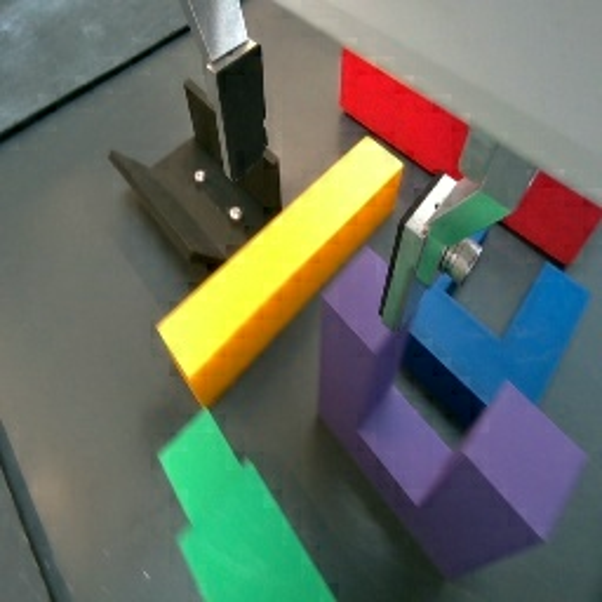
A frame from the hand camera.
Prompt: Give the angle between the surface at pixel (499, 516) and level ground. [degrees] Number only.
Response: 89

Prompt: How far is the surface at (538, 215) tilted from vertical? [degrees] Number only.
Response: 2

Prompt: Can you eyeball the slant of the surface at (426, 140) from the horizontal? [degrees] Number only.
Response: 90

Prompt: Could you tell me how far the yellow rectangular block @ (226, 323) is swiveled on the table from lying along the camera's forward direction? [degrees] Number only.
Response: 49

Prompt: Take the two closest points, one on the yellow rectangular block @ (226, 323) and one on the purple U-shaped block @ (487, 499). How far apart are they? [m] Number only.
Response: 0.051

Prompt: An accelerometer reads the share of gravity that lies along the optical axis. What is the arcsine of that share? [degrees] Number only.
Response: 55

